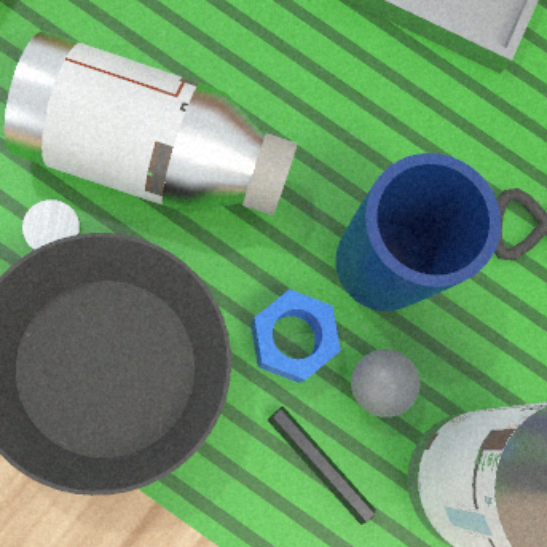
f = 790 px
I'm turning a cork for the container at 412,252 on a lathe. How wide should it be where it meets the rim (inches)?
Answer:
1.6 inches
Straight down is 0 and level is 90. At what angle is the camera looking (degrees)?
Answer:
15°
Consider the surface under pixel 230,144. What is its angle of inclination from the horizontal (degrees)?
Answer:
29°
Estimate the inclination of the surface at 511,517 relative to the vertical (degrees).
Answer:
0°
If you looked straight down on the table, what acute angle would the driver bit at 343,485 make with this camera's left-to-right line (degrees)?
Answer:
47°
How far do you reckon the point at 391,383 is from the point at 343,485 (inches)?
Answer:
1.8 inches
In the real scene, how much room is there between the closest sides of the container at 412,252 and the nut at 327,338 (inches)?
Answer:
0.5 inches
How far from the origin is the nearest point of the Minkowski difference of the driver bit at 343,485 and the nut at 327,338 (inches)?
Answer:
0.5 inches
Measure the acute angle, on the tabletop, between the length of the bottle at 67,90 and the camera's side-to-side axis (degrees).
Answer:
17°
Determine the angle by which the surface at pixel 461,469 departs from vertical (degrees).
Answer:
0°
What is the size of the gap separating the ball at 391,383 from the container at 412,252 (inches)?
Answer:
0.7 inches
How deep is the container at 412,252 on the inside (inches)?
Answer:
2.5 inches
